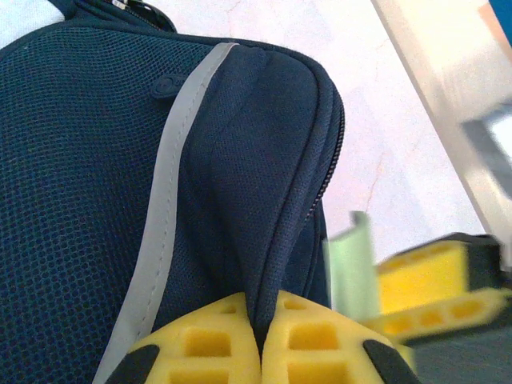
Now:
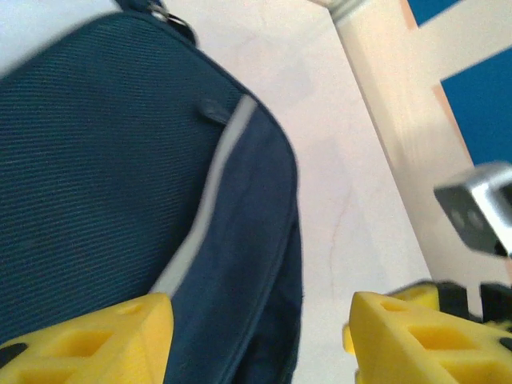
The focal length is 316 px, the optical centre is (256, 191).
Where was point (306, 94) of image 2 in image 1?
[320, 47]
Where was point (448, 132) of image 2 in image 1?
[500, 59]
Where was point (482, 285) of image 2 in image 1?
moved
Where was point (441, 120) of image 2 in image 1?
[490, 45]
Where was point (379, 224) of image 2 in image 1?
[422, 182]
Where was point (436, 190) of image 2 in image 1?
moved
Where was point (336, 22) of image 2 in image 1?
out of view
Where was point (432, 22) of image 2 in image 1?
out of view
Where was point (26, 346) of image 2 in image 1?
on the gripper
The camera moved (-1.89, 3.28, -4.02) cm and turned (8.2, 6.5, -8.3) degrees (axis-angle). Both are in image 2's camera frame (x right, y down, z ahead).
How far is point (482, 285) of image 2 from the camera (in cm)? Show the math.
Same point in image 1: it moved, so can't triangulate
Depth ≈ 17.3 cm
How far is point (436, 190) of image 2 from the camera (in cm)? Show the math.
Same point in image 1: it moved, so can't triangulate
Depth ≈ 18.7 cm
